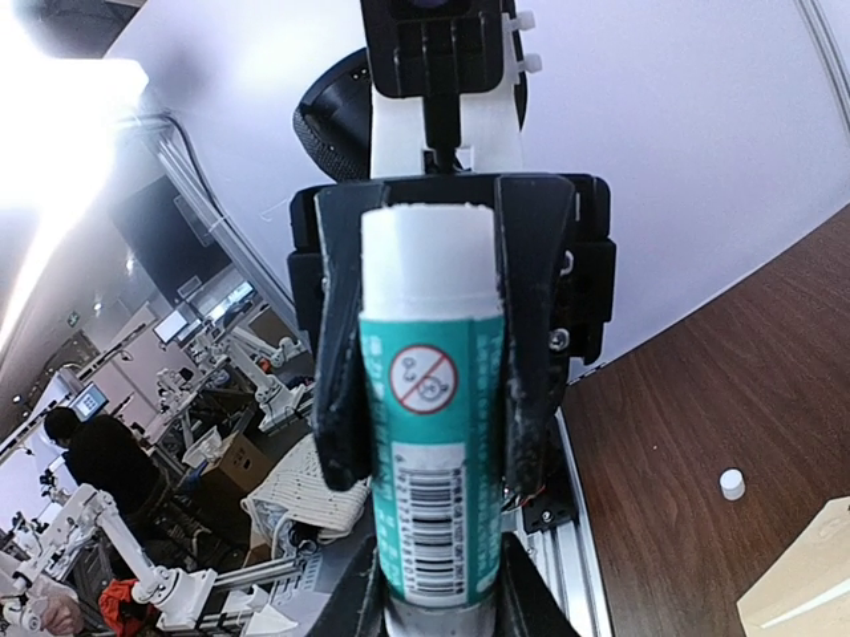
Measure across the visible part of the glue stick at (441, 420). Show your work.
True size: about 1.9 cm
Edges: (372, 420), (496, 420)
Size in pixels = 496 - 372 = 124 px
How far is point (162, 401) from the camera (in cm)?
317.6
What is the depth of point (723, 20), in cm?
47.6
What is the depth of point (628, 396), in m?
0.58
